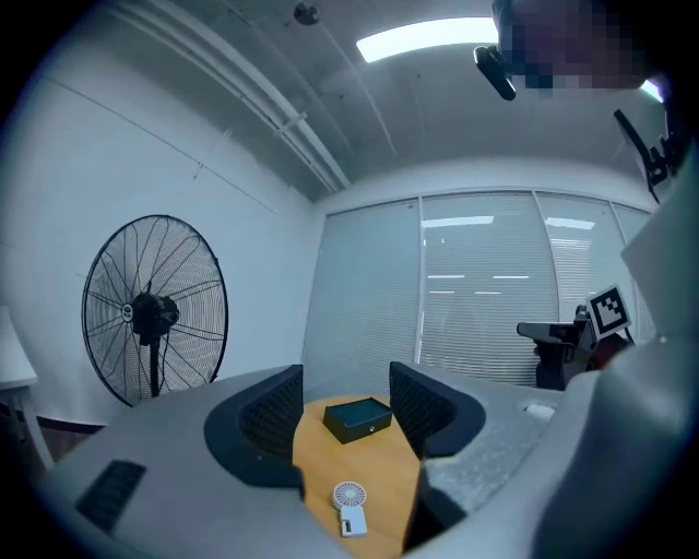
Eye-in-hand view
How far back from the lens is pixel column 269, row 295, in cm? 159.2 cm
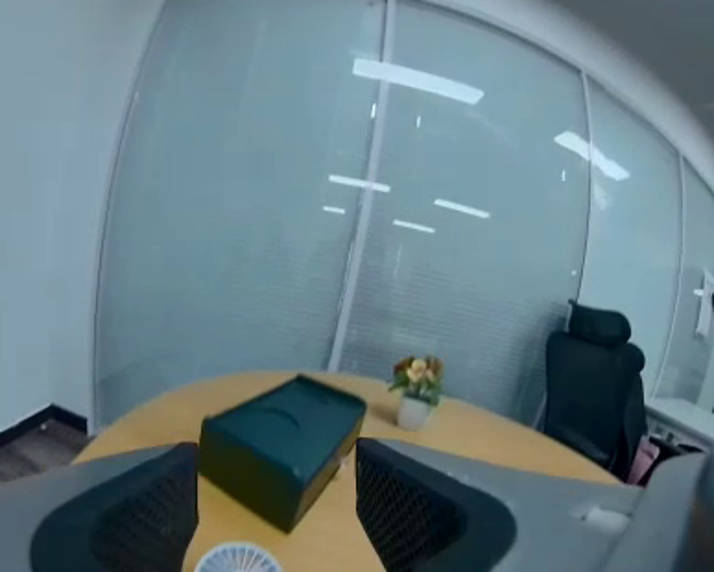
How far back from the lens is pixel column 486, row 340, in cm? 120.3 cm
